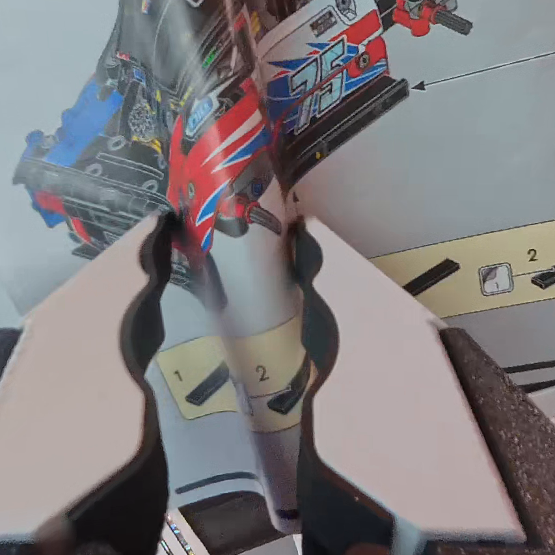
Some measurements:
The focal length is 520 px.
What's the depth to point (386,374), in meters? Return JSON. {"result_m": 0.086}
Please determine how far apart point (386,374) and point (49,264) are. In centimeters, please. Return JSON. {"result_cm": 11.2}
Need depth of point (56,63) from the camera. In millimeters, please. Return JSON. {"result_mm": 140}
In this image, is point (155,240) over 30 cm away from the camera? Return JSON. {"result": false}
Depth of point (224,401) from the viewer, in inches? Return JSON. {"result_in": 6.2}
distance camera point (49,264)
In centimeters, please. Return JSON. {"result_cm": 15.4}
